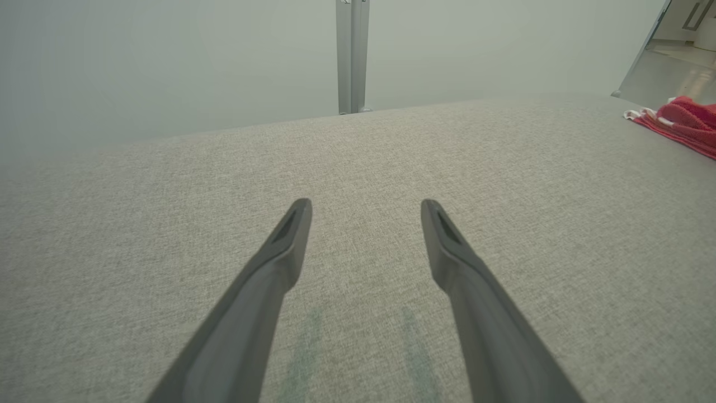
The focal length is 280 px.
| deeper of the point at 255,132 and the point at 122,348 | The point at 255,132. |
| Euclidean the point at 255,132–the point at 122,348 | 209 millimetres. |
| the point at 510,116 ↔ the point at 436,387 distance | 336 millimetres. |
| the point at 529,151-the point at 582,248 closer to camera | The point at 582,248. |
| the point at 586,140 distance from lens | 305 millimetres. |
